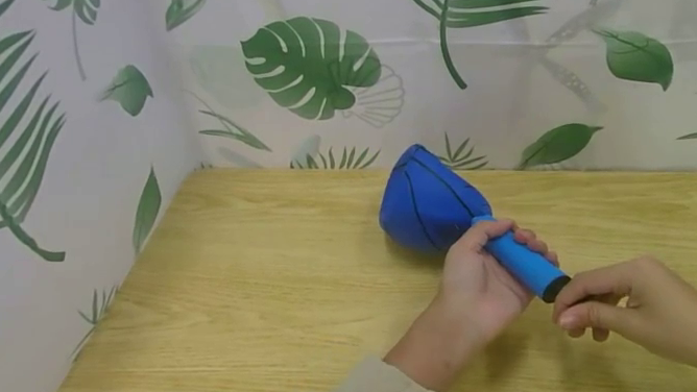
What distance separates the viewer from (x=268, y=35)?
568 mm

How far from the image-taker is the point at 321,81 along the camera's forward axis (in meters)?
0.606

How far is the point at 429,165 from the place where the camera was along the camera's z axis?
53.6 cm

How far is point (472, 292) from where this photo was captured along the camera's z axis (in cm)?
42.4

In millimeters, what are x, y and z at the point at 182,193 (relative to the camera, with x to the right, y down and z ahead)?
(-205, -7, 735)

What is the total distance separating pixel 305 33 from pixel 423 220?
247mm

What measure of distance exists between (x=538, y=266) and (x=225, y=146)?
0.446 meters

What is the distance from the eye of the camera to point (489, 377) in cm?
49.6

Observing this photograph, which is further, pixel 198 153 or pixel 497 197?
pixel 198 153

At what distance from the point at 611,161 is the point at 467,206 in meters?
0.245

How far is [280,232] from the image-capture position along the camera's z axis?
2.163ft

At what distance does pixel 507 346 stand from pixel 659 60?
13.86 inches

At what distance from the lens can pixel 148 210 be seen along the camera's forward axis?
25.98 inches

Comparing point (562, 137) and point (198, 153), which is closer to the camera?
point (562, 137)

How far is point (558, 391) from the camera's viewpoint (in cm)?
47.3

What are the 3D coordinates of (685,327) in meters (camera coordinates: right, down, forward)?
(0.218, 0.096, 0.332)

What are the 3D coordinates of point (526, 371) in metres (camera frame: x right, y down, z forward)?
(0.160, 0.176, 0.491)

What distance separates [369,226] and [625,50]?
354 mm

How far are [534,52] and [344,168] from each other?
30.1 centimetres

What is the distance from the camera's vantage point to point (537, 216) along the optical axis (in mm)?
591
